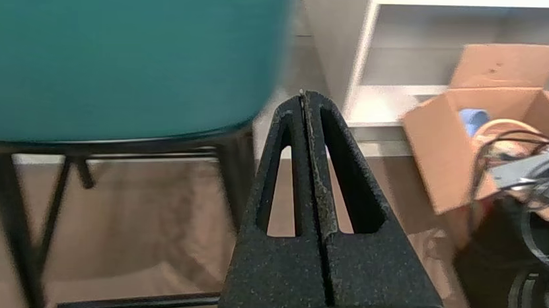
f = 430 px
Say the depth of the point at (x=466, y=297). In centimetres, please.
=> 89.8 centimetres
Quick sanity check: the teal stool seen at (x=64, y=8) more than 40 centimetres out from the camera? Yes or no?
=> no
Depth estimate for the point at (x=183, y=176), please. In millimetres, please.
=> 1058 millimetres
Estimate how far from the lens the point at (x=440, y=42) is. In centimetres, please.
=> 129.3 centimetres
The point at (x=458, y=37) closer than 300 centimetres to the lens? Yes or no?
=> yes
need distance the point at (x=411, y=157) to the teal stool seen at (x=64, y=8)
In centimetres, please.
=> 101.9 centimetres
